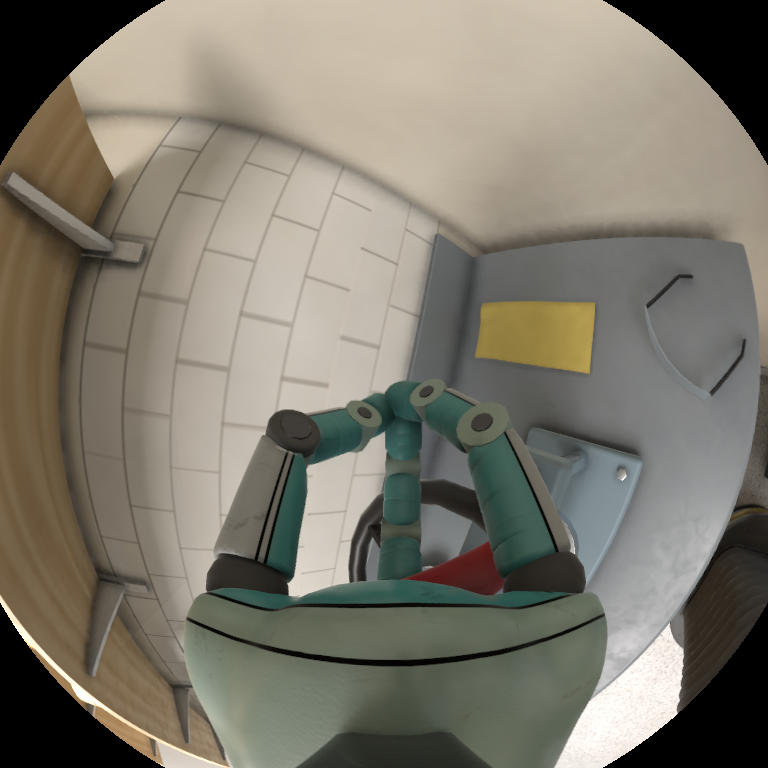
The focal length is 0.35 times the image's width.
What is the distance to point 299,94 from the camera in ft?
0.59

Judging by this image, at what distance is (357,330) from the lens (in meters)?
0.41

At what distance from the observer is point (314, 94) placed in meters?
0.18

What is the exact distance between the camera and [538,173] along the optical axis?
24.9 centimetres

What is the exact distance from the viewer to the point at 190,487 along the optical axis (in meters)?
0.29

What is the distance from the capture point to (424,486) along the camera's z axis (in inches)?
6.28

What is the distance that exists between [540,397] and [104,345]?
62.5 centimetres

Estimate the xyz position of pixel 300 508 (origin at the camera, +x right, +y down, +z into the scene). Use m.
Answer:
(-0.022, 0.032, 0.062)

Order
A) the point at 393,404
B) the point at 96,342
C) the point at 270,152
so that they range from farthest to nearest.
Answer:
1. the point at 270,152
2. the point at 96,342
3. the point at 393,404

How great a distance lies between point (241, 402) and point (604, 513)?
1.644 feet

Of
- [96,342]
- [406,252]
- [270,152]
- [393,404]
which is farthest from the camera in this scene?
[406,252]

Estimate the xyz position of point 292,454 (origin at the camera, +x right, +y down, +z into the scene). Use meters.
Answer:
(-0.026, 0.020, 0.071)

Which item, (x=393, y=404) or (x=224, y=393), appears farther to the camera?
(x=224, y=393)

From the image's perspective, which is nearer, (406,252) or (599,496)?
(599,496)

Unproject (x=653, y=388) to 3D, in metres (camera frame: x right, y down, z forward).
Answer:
(0.350, 0.006, 0.219)

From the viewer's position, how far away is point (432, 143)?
258 millimetres

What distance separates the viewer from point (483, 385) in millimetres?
460

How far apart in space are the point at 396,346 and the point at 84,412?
1.658 ft

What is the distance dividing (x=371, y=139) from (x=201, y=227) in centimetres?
26.6

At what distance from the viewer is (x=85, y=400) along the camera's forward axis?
7.47 inches

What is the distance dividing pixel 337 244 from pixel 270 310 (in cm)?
14.4

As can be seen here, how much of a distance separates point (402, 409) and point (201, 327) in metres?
0.30

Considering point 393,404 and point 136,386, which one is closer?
point 393,404
